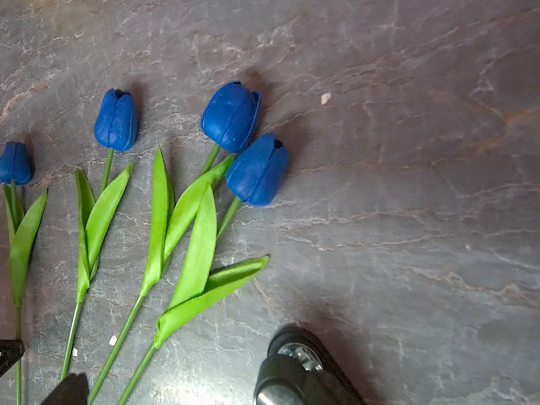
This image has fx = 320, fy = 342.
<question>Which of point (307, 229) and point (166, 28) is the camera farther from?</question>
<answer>point (166, 28)</answer>
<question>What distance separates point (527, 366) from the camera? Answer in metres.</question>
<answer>0.191</answer>
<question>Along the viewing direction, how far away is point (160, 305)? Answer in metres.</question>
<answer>0.242</answer>
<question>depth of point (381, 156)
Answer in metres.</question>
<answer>0.216</answer>
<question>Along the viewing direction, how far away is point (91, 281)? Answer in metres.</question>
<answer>0.260</answer>
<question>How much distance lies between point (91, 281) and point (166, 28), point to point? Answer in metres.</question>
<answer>0.218</answer>
